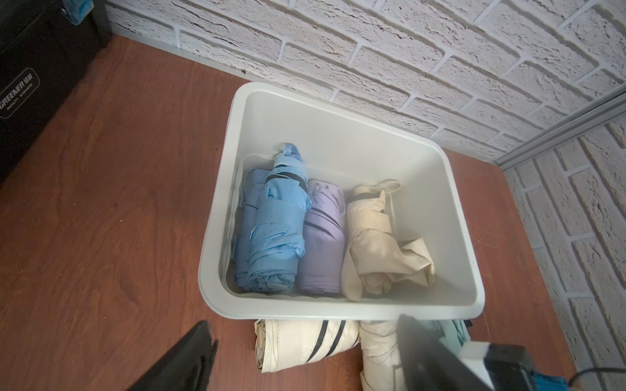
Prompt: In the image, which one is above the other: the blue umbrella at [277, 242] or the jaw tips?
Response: the blue umbrella at [277, 242]

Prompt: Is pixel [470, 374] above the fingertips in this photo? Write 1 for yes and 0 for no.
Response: 0

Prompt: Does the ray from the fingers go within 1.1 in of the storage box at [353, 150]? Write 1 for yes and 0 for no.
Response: 0

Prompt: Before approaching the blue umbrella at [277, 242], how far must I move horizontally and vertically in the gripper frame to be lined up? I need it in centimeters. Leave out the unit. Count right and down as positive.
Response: [-3.3, 5.2]

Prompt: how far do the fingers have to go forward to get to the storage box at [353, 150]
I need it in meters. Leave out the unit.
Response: 0.259

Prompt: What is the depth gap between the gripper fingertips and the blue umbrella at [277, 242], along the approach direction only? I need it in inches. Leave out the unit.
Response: 4.9

